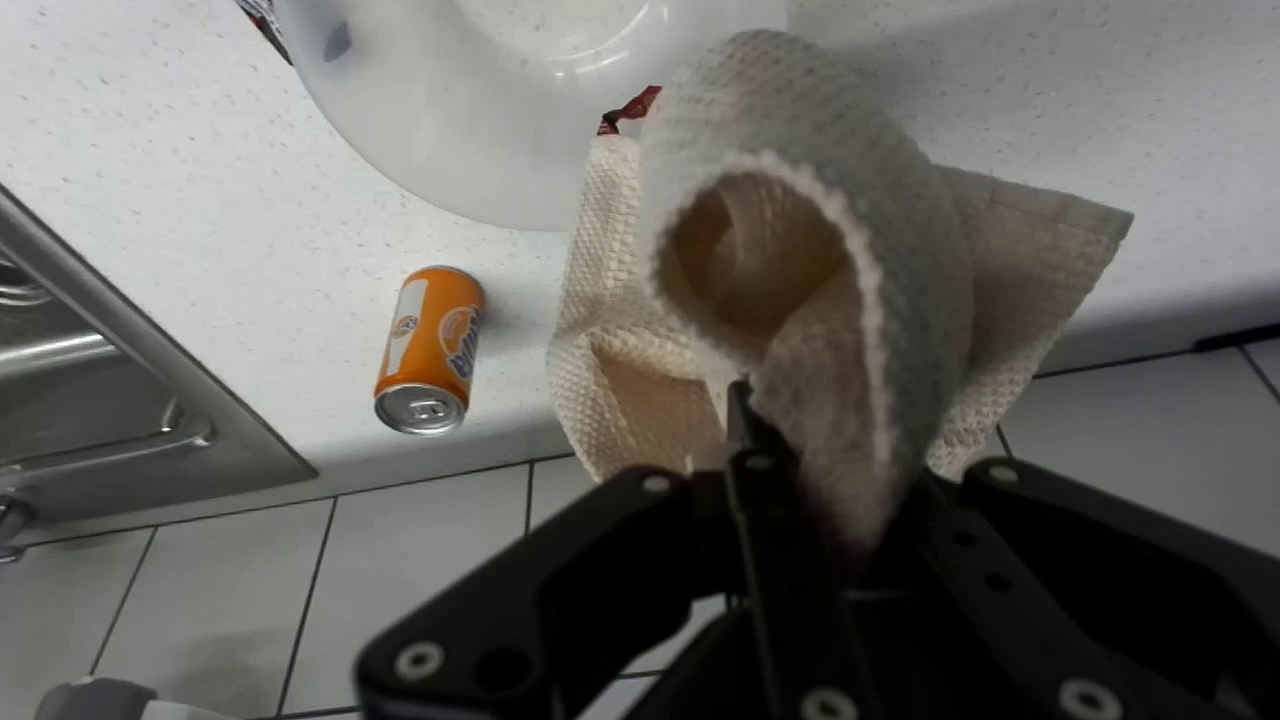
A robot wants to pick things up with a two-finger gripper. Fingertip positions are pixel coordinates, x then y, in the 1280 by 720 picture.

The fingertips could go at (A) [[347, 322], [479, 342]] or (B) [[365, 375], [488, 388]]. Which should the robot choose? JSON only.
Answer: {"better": "B", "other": "slips"}

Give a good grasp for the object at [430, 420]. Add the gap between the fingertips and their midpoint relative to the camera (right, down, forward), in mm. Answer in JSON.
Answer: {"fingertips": [[366, 360], [487, 383]], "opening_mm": 76, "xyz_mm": [-138, 6, 467]}

